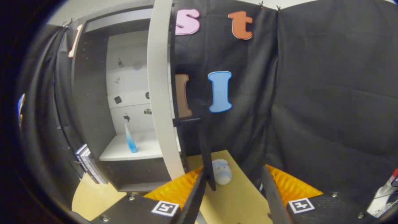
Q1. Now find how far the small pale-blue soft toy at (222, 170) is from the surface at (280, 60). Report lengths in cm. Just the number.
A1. 95.6

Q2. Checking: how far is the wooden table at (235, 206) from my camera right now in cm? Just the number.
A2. 50.9

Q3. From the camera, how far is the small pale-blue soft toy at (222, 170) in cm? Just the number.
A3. 71.7

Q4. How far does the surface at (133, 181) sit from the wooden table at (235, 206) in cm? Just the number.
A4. 49.7

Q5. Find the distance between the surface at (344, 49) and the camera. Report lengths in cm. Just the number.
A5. 37.1

